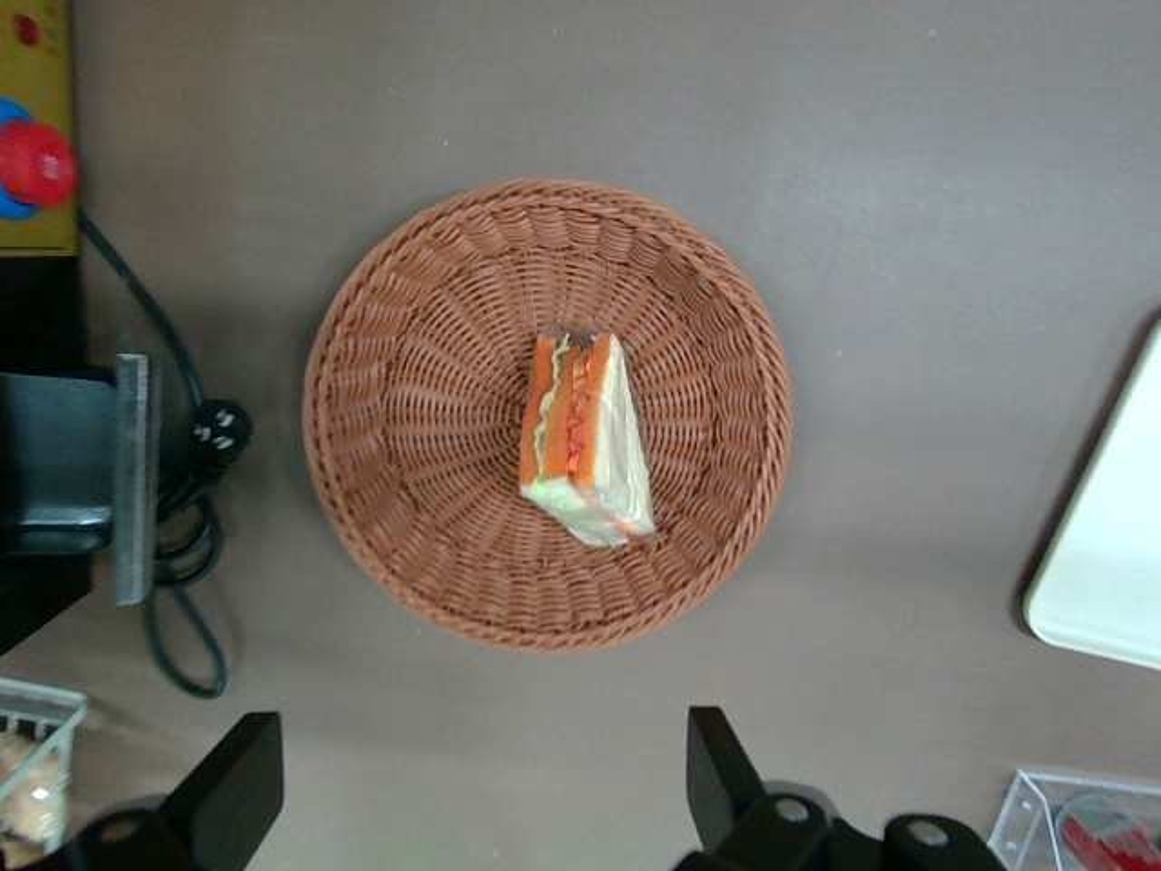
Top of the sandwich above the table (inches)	5.2
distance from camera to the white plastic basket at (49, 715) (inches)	19.9
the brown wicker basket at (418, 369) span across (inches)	11.4
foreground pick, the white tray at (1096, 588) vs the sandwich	sandwich
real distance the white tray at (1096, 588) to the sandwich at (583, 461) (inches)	16.9
